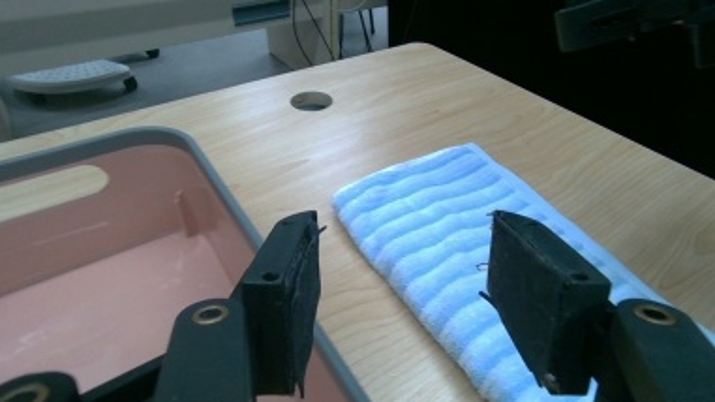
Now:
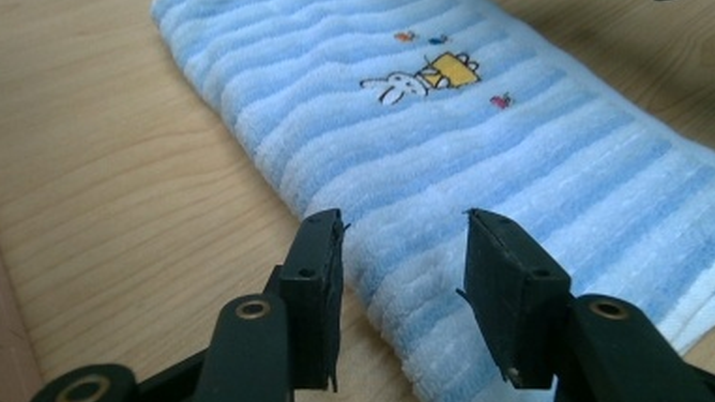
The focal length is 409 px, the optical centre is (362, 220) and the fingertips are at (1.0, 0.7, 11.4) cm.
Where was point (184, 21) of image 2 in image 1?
[359, 214]
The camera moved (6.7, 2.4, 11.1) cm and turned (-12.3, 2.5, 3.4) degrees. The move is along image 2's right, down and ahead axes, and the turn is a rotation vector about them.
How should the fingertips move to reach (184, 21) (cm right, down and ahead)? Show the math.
Same point in image 1: (359, 214)
Lens distortion: small
Corrected for the turn = (359, 214) rotated by (12.3, -2.5, -3.4) degrees = (338, 125)
Disparity in x = 338 - 184 = 154 px
Pixels from centre = 338 - 362 = -24 px
Depth = (focal length * move right - pixels from centre * move ahead) / disparity = (409 * 6.7 - (-24) * 11.1) / 154 = (2740.3 - (-266.4)) / 154 = 3006.7 / 154 = 19.5 cm
Right of the camera ~ -8.6 cm
Down from the camera ~ -9.6 cm
Offset = (right, down, depth) - fingertips = (-8.6, -9.6, 19.5) - (1.0, 0.7, 11.4) = (-9.6, -10.3, 8.1) cm
Between the fingers? no
